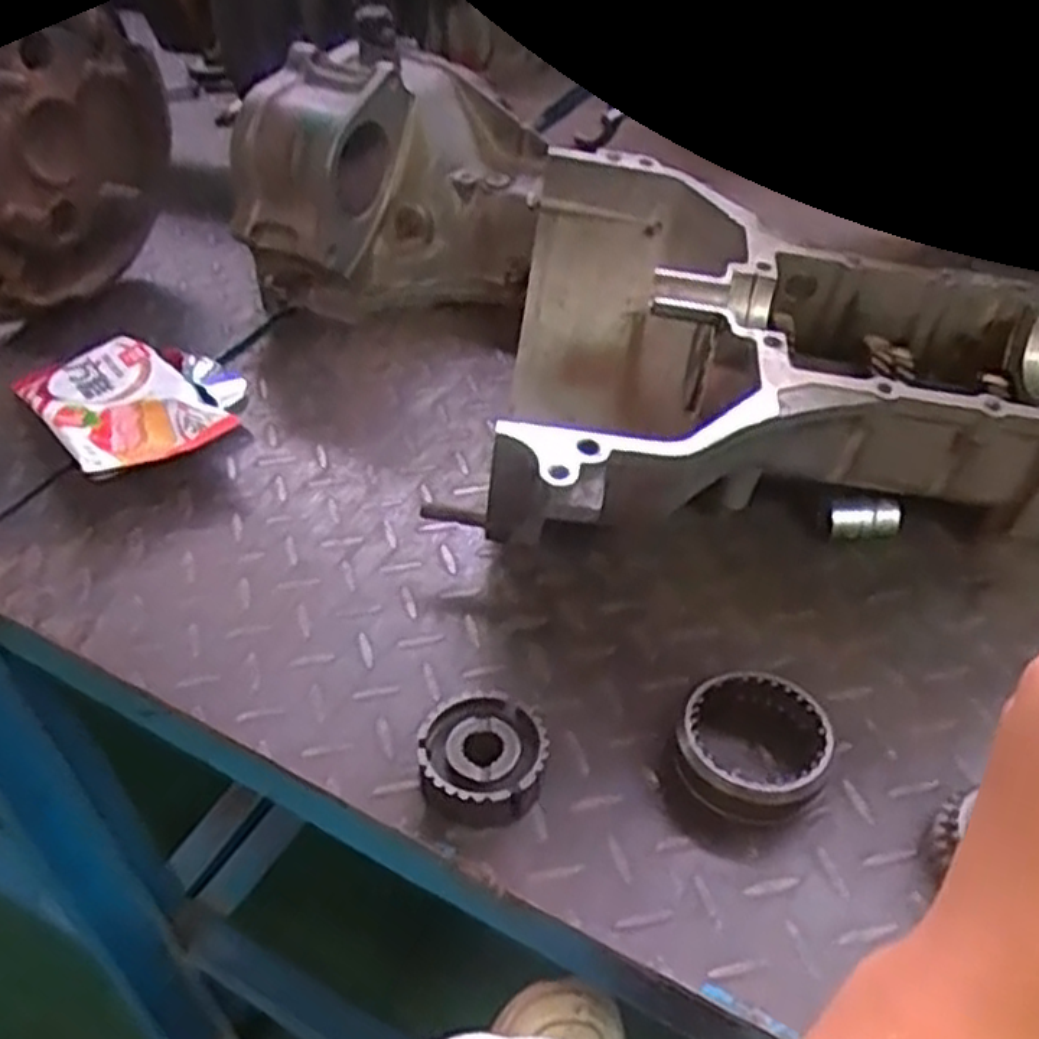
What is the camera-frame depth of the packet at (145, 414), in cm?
62.6
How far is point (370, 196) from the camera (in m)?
0.641
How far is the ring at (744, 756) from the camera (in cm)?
43.3
